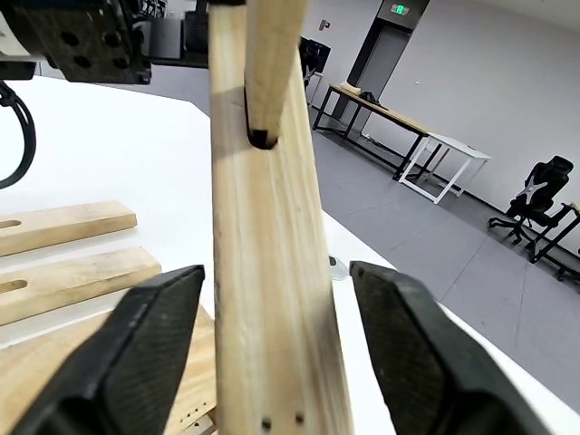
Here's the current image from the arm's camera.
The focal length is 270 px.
Seen from the camera, the spot at pixel (158,362) lies at a depth of 7 cm.
Out of the spot at pixel (155,368) and the spot at pixel (246,145), the one further from the camera is the spot at pixel (246,145).
Of the spot at pixel (143,230) and the spot at pixel (68,275), the one farther from the camera is the spot at pixel (143,230).
Between the spot at pixel (88,264) and the spot at pixel (400,311), the more distant from the lens is the spot at pixel (88,264).
Between the spot at pixel (155,368) and the spot at pixel (143,230), the distance is 30 cm.
